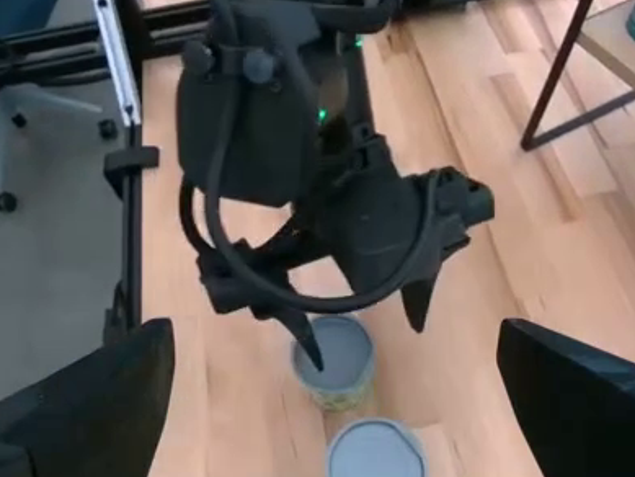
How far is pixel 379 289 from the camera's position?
10.03 inches

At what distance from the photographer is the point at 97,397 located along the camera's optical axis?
70 millimetres

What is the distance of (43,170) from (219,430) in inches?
61.69

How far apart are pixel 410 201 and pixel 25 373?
1.394 m

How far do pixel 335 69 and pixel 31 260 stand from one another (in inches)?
60.98

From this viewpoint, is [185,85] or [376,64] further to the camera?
[376,64]

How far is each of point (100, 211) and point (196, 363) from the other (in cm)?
129.2

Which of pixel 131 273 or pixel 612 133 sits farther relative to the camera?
pixel 612 133

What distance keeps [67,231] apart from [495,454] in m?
1.479

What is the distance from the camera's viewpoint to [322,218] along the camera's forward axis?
27.9 cm

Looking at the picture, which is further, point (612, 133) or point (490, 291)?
point (612, 133)

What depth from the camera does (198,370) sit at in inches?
17.66

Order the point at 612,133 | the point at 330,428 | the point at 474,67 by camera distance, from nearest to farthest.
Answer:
the point at 330,428, the point at 612,133, the point at 474,67

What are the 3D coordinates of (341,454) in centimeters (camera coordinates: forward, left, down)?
(33.9, -1.5, 14.0)

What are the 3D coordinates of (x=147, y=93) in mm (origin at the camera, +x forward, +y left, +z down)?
(630, 205, -174)

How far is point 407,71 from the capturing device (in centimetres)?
62.3

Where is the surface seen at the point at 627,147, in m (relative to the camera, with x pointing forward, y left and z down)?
(0.548, -0.314, -0.092)

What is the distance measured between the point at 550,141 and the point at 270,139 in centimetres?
43.9

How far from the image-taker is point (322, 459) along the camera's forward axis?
40.7 centimetres

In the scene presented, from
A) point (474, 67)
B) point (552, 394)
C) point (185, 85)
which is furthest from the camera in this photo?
point (474, 67)

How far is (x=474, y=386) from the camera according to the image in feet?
1.416

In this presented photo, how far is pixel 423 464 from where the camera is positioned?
331 mm

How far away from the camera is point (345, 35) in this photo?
24.3cm
